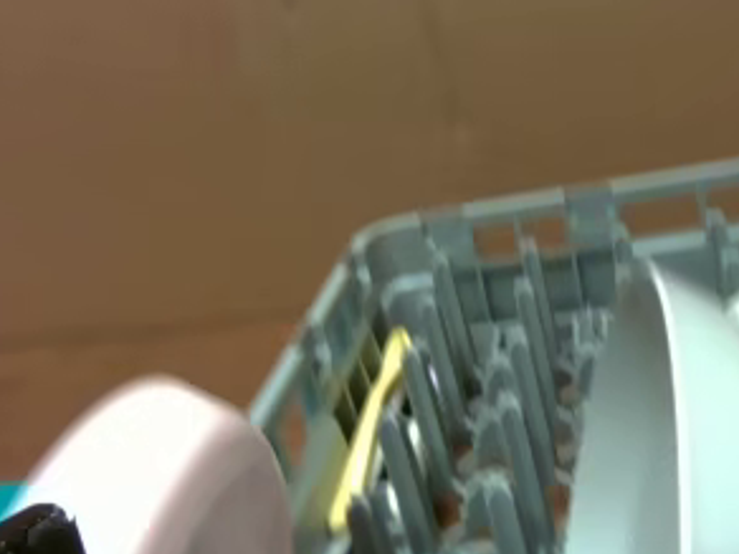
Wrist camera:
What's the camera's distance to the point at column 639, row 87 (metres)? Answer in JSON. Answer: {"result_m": 0.563}
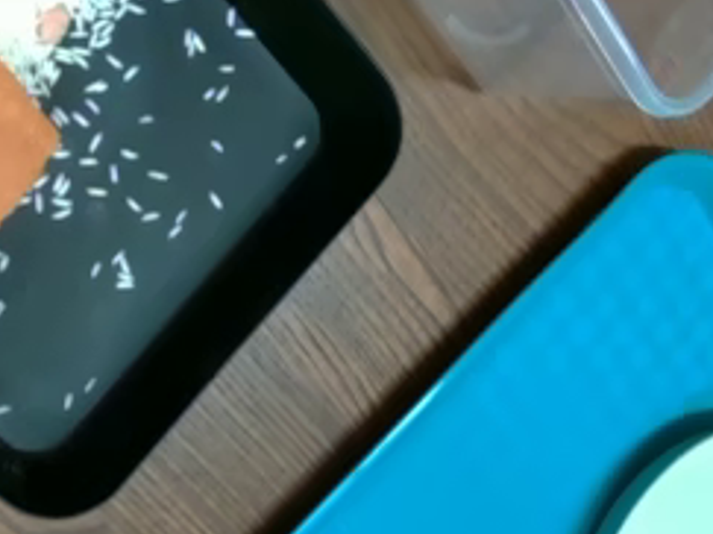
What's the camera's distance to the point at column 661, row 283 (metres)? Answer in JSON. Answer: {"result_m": 0.452}
